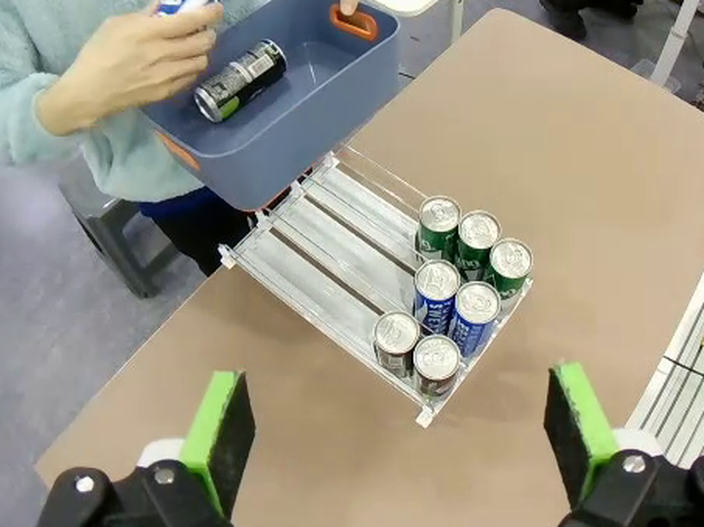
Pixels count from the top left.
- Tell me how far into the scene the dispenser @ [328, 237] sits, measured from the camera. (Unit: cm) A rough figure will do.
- 82 cm
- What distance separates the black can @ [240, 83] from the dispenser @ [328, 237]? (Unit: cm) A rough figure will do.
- 28 cm
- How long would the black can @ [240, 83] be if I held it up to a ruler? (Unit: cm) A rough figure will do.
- 12 cm
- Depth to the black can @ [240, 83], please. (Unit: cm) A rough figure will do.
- 64 cm
